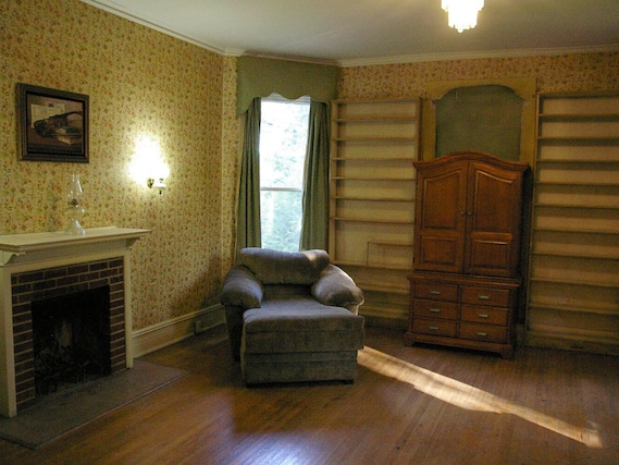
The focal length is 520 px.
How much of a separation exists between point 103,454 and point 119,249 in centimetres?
145

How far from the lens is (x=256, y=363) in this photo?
11.5 feet

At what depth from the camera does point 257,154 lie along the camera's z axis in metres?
5.03

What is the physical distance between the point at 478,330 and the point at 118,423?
283 cm

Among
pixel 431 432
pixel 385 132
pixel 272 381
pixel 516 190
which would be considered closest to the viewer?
pixel 431 432

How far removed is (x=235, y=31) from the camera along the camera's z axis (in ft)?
13.9

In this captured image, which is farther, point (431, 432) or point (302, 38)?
point (302, 38)

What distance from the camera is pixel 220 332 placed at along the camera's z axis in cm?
485

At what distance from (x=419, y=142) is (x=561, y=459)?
9.89 feet

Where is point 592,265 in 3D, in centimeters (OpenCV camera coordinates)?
(244, 28, 452)

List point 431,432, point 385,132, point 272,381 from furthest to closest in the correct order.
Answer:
1. point 385,132
2. point 272,381
3. point 431,432

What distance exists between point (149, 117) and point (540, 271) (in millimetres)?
3573

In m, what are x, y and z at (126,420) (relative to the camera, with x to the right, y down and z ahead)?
(-1.06, 1.09, 3.02)

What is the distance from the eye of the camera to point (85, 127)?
356 centimetres

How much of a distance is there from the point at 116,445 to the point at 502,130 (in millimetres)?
3925

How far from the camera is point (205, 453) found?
2678 mm

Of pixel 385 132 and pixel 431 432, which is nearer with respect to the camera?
pixel 431 432

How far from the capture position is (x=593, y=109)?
437cm

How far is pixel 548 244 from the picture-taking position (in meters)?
4.62

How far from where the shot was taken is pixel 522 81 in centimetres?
462

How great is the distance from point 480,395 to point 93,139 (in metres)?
3.18

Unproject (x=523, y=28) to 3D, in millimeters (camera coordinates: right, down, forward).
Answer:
(1623, -1541, 3968)

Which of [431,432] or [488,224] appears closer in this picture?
[431,432]
